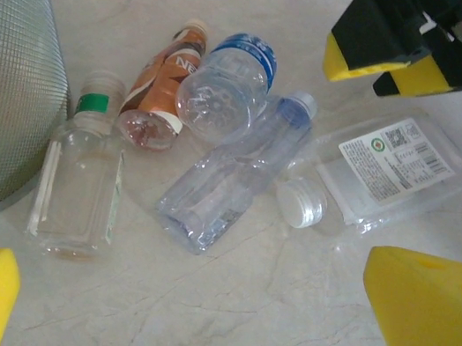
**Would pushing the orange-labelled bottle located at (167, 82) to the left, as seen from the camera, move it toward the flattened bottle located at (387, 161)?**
no

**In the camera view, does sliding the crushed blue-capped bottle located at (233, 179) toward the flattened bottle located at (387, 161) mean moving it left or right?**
right

